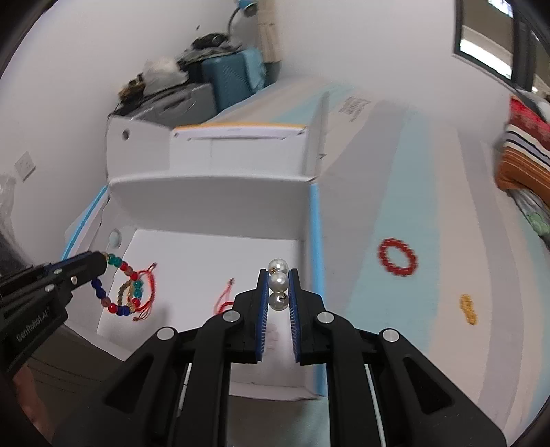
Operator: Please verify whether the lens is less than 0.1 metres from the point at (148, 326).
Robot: no
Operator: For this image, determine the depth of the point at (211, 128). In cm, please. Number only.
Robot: 45.9
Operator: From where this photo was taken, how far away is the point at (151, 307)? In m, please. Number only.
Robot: 0.259
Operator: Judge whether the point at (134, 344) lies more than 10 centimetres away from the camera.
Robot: yes
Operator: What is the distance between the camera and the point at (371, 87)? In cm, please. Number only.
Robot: 89.7
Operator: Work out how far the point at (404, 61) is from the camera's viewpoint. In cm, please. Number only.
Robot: 69.3
